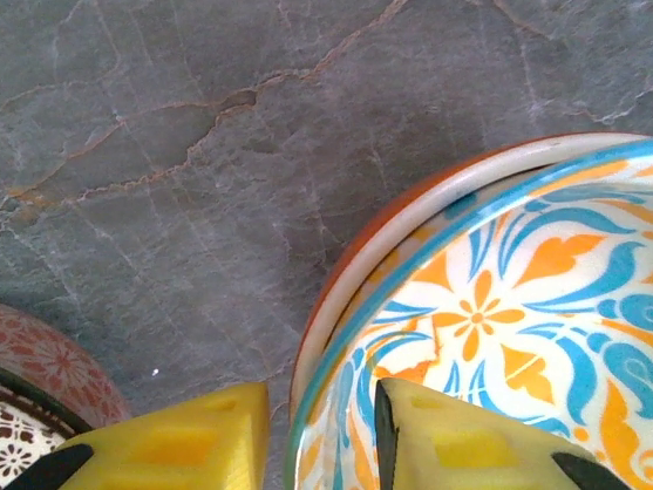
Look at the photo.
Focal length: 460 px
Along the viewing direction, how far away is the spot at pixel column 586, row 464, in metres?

Roughly 0.062 metres

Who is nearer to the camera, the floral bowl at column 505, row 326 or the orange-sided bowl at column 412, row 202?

The orange-sided bowl

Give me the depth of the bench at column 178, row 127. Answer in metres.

Roughly 0.125 metres

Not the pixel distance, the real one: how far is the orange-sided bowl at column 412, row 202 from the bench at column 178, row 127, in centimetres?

Roughly 7.5 centimetres

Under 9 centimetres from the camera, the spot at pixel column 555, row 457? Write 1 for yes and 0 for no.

1

